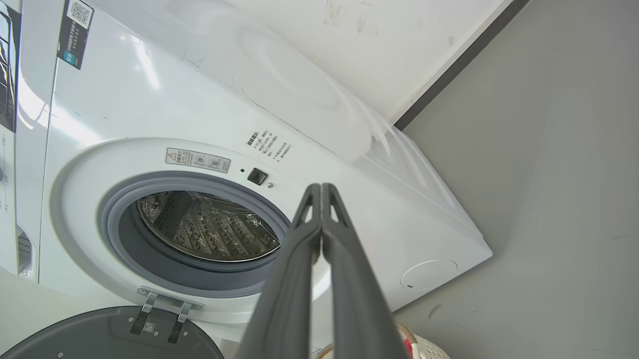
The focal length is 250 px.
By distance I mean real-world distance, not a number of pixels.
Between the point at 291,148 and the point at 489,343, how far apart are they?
0.49 m

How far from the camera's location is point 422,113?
3.031 ft

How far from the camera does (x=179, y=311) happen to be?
1.788 ft

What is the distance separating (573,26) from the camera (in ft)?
1.81

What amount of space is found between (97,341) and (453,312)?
0.70 metres

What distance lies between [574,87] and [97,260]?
1042 mm

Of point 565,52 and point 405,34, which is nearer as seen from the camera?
point 565,52

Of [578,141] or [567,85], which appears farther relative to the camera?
[567,85]

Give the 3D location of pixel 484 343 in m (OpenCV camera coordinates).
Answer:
(0.303, 0.304, 0.428)

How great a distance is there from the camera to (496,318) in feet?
1.41

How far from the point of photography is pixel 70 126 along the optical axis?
277 mm

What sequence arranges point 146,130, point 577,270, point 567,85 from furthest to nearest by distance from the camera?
point 567,85
point 577,270
point 146,130

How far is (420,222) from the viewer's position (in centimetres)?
39.8

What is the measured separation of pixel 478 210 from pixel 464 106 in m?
0.37

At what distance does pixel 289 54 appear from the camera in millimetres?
599

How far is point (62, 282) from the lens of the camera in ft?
1.54

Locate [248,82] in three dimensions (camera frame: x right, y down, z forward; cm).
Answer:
(-8.7, -11.8, 30.6)

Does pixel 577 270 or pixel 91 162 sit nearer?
pixel 91 162

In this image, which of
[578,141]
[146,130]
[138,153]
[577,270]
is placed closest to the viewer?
[146,130]

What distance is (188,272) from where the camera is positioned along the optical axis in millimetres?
547

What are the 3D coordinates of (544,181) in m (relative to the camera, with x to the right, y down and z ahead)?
(0.451, 0.011, 0.471)

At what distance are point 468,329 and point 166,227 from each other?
750 millimetres

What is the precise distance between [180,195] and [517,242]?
88.8 centimetres
